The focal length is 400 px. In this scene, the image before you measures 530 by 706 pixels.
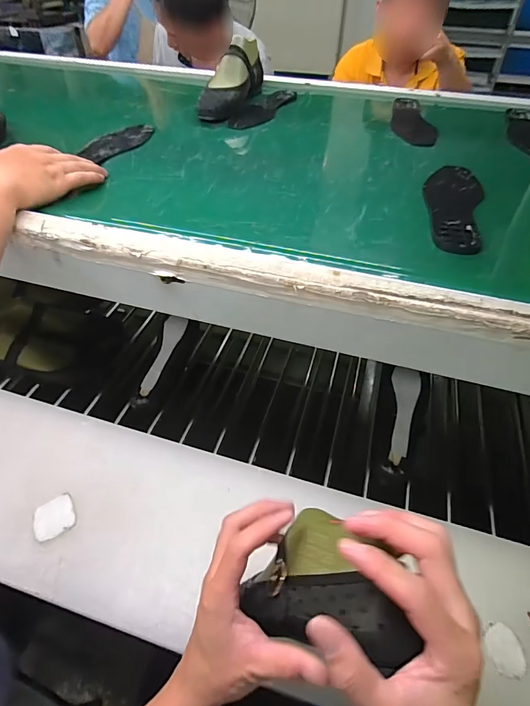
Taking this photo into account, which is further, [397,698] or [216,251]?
[216,251]

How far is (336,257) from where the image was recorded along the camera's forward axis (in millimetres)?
433

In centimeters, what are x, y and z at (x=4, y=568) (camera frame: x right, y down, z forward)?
(-32.7, 27.1, 49.5)

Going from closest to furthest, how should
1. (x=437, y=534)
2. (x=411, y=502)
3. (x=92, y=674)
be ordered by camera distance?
1. (x=437, y=534)
2. (x=411, y=502)
3. (x=92, y=674)

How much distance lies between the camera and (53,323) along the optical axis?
2.592ft

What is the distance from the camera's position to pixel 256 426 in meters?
0.719

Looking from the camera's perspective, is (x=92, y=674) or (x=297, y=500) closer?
(x=297, y=500)

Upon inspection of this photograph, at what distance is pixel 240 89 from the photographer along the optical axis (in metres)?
0.780

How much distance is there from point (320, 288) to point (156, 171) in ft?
1.186

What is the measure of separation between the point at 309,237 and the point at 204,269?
0.133 metres

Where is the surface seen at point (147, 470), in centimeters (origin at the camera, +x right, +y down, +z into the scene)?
(-17.5, 17.5, 58.9)

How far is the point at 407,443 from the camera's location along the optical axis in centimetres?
65.1

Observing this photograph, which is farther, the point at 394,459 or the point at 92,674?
the point at 92,674

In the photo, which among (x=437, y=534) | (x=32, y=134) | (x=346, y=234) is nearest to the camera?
(x=437, y=534)

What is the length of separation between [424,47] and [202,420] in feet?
4.075

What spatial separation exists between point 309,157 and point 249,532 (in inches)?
22.13

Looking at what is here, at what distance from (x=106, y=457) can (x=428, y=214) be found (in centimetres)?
56.6

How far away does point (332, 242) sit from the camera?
45.3cm

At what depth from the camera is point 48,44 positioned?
1.956m

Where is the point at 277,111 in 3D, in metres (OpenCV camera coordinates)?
(0.025, -0.475, 0.778)

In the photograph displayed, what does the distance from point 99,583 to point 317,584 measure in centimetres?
31.4

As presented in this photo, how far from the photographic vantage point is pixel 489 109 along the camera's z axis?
0.798 metres

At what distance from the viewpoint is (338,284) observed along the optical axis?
38.8 cm
